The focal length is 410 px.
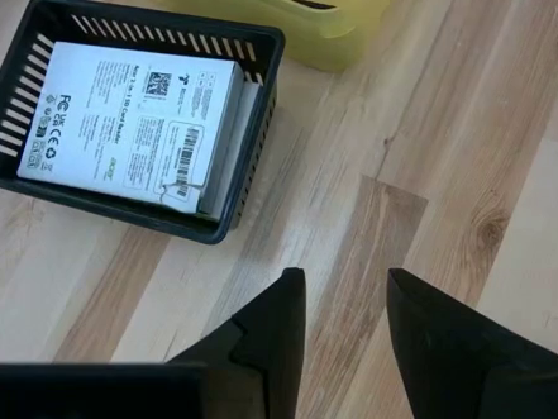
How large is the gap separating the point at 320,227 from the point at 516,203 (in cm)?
10.9

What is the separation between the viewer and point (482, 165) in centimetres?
22.4

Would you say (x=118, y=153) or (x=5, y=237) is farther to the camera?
(x=5, y=237)

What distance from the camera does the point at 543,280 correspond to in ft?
0.668

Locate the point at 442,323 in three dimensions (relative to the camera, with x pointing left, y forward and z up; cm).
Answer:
(-2.9, 7.0, -2.0)

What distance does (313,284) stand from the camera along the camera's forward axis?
229mm

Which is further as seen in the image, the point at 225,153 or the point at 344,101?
the point at 344,101

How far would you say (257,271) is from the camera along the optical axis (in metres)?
0.237

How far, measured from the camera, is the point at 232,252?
24.3cm

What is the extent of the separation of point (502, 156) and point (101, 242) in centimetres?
24.5

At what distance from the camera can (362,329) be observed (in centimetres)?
21.8

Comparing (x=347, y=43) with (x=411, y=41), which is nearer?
(x=347, y=43)

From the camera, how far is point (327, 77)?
256 millimetres

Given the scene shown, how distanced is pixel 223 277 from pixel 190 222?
48 mm

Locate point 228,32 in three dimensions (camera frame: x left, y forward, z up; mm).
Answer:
(26, 217, 92)

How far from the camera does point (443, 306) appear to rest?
0.255ft

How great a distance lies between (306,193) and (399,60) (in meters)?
0.101

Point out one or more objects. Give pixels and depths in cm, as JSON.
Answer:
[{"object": "white pack", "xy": [138, 118], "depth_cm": 23.2}]
